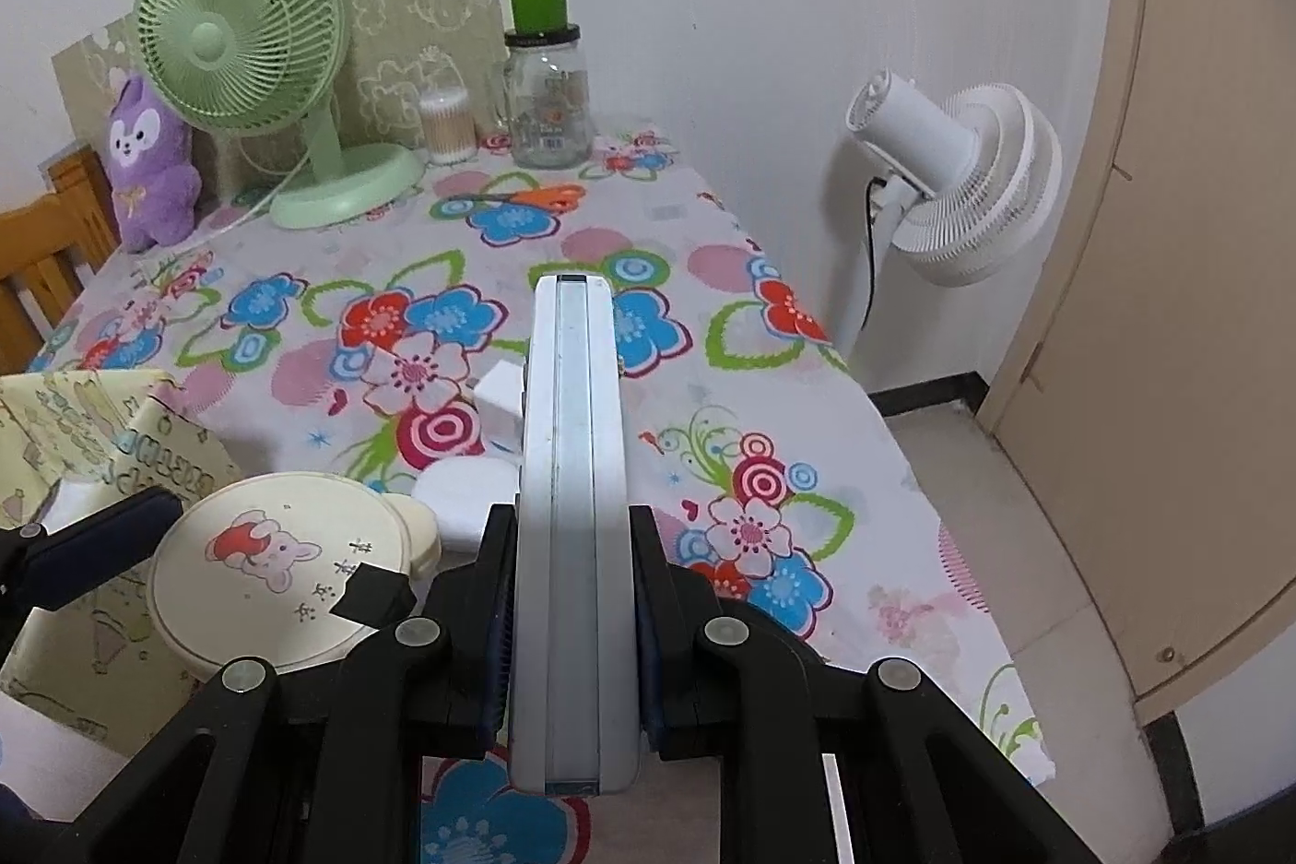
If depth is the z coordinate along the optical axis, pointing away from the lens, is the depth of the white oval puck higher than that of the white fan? no
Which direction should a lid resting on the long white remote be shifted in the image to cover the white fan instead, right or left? right
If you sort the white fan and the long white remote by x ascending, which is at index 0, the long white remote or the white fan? the long white remote
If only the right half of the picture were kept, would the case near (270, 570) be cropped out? yes
